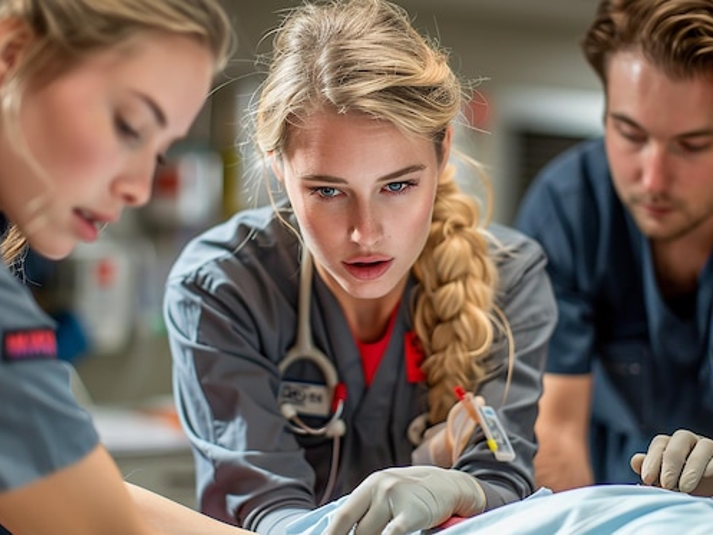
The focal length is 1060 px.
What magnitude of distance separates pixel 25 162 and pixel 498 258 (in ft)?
2.48

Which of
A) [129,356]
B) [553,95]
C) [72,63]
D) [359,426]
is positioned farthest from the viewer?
[553,95]

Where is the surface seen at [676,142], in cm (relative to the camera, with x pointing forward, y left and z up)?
(154, -46, 18)

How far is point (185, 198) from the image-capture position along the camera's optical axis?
352 centimetres

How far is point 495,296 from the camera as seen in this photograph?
144 cm

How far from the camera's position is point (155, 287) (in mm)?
3523

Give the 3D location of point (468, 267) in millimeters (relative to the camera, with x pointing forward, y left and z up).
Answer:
(1409, -149, 0)

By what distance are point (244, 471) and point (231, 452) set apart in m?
0.03

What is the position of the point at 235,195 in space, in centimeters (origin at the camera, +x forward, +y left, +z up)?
(325, 37, 22)

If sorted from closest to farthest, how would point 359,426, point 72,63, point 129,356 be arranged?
point 72,63 → point 359,426 → point 129,356

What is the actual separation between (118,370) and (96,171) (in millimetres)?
2759

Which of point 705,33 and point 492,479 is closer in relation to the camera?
point 492,479

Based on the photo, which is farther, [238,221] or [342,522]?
[238,221]

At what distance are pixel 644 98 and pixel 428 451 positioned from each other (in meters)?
0.61

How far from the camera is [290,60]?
125cm

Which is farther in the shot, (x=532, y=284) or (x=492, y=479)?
(x=532, y=284)

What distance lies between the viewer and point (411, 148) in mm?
1220

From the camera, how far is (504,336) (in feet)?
4.63

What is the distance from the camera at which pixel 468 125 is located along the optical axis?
137cm

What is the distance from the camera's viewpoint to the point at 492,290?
1435mm

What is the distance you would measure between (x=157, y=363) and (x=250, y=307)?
233cm

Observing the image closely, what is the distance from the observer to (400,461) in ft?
4.41

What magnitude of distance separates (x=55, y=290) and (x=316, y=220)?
2259 millimetres
